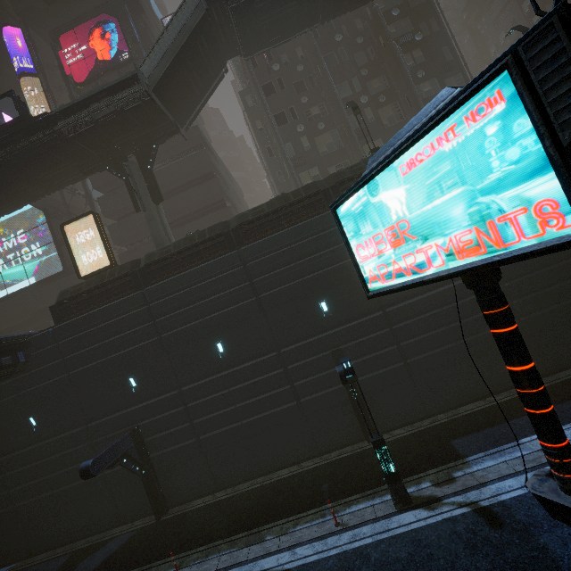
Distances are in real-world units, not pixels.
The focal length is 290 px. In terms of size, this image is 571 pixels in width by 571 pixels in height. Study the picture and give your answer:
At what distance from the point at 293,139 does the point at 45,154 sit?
726 inches

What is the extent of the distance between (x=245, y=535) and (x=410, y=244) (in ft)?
45.7

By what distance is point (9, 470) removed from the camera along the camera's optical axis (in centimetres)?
1678

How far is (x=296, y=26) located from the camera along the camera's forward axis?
801 inches

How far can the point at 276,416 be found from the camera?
1532cm

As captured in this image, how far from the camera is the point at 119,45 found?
26.4m

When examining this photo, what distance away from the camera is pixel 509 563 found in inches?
285

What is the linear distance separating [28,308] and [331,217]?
104ft

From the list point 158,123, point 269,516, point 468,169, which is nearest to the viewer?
point 468,169

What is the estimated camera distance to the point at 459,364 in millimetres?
14703

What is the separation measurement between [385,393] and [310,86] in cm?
2753

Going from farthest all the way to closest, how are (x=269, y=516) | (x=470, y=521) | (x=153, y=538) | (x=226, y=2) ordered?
(x=226, y=2) → (x=153, y=538) → (x=269, y=516) → (x=470, y=521)

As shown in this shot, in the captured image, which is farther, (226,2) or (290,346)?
(226,2)

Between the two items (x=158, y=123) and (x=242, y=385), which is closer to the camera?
(x=242, y=385)

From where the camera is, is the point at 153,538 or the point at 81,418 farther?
the point at 81,418

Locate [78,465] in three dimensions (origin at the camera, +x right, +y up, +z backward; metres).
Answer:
(-11.83, -10.30, -16.36)

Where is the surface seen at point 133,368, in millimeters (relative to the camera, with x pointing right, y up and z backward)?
(-8716, -4729, -16359)

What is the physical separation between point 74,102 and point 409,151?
72.2 ft

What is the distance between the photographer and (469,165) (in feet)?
8.32

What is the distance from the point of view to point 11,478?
54.7 feet

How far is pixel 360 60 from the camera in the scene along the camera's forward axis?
1054 inches

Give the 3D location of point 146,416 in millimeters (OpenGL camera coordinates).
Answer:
(-7775, -7325, -16000)

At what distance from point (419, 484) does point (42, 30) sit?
5239cm
